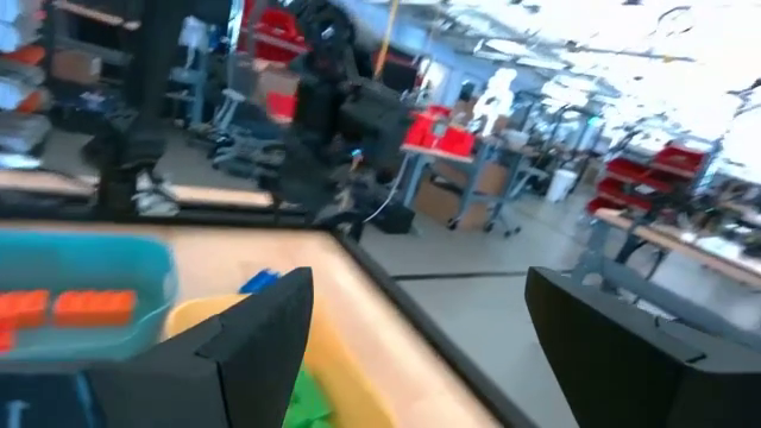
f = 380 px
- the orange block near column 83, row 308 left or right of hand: left
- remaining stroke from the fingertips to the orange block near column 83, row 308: 0.216 m
